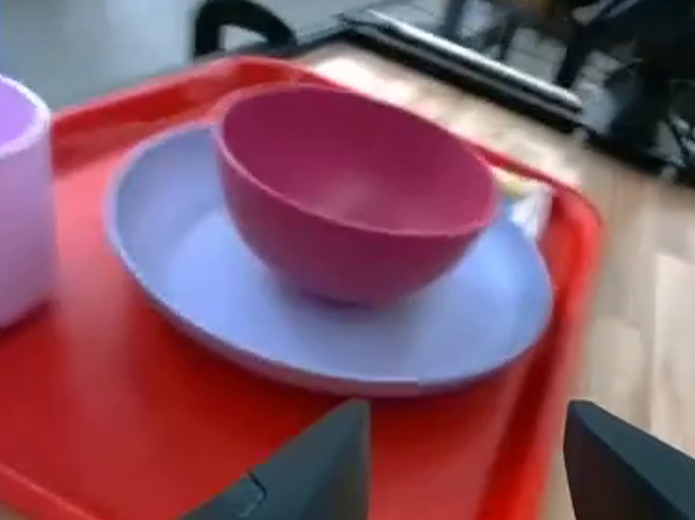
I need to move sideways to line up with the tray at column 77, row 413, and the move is 15.3 cm to the left.
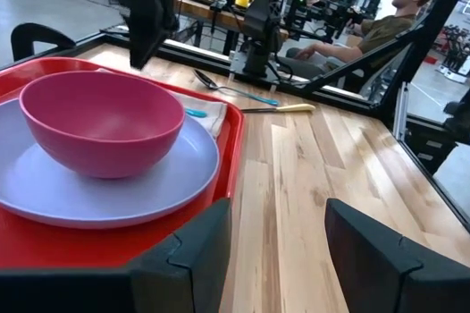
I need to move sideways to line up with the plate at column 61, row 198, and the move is 20.1 cm to the left.
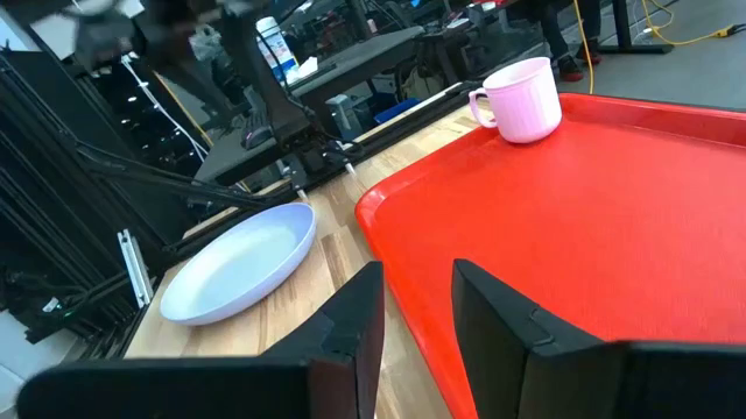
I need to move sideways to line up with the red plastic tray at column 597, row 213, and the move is 19.0 cm to the right.
